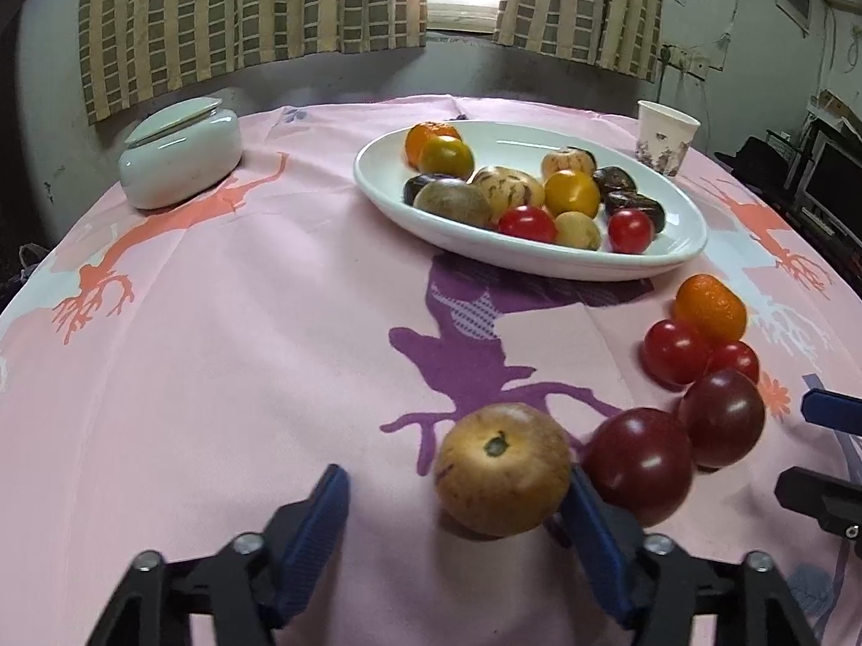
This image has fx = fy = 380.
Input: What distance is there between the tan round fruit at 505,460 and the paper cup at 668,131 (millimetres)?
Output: 389 millimetres
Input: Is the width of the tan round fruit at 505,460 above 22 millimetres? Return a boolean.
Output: true
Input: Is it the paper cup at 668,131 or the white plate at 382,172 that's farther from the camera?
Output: the paper cup
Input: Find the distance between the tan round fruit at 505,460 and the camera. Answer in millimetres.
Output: 94 millimetres
